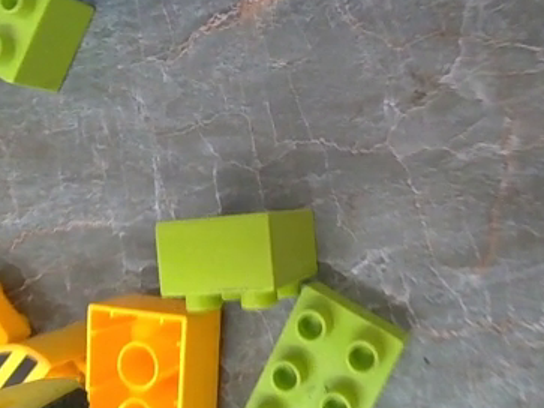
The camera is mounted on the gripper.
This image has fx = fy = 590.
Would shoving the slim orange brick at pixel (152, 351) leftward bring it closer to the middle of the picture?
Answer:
No
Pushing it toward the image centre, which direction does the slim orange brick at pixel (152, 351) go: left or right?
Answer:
Right
